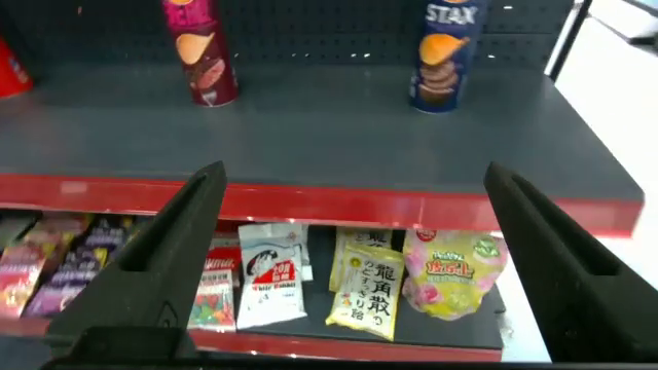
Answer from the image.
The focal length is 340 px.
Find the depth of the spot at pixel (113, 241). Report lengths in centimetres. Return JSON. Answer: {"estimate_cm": 82.1}
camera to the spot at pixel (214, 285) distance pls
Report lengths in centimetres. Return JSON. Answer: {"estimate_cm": 69.8}
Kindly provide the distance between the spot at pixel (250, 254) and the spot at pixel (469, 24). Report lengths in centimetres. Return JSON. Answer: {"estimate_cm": 58.4}
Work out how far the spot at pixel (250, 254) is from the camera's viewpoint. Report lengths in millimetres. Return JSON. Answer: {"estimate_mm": 732}
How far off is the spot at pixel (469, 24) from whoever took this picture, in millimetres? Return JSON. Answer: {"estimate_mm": 369}
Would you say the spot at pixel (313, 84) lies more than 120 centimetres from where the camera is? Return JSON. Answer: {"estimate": false}
